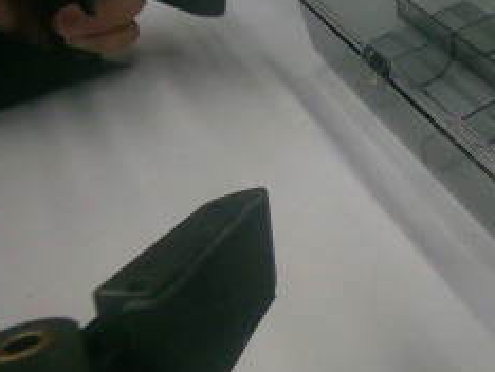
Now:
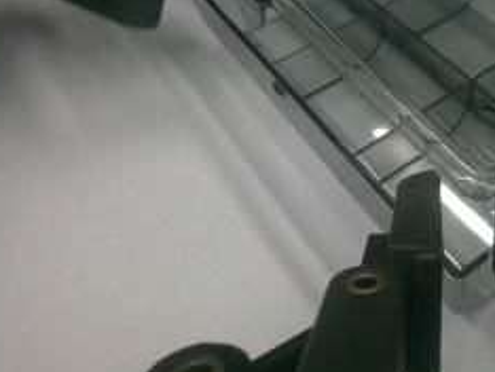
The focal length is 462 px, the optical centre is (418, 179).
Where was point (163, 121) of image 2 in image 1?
[278, 119]
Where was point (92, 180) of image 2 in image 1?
[224, 159]
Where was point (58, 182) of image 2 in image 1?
[199, 160]
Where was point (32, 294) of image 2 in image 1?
hidden
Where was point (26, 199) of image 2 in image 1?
[176, 171]
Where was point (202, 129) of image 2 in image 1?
[308, 125]
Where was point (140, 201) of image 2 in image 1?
[262, 175]
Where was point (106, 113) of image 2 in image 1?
[234, 112]
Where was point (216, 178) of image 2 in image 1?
[320, 160]
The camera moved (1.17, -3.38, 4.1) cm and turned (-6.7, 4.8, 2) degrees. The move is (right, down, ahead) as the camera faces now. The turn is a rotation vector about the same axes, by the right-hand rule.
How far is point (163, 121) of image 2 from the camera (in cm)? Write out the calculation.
In image 1: (278, 119)
Lens distortion: small
Corrected for the turn = (278, 119) rotated by (6.7, -4.8, -2) degrees = (228, 66)
Disparity in x = 228 - 163 = 65 px
Pixels from centre = 228 - 418 = -190 px
Depth = (focal length × move right - pixels from centre × move ahead) / disparity = (462 × 1.17 - (-190) × 4.1) / 65 = (540.54 - (-779)) / 65 = 1319.54 / 65 = 20.3 cm
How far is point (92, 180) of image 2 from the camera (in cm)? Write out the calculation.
In image 1: (224, 159)
Lens distortion: small
Corrected for the turn = (224, 159) rotated by (6.7, -4.8, -2) degrees = (173, 110)
Disparity in x = 173 - 92 = 81 px
Pixels from centre = 173 - 418 = -245 px
Depth = (focal length × move right - pixels from centre × move ahead) / disparity = (462 × 1.17 - (-245) × 4.1) / 81 = (540.54 - (-1004.5)) / 81 = 1545.04 / 81 = 19.1 cm
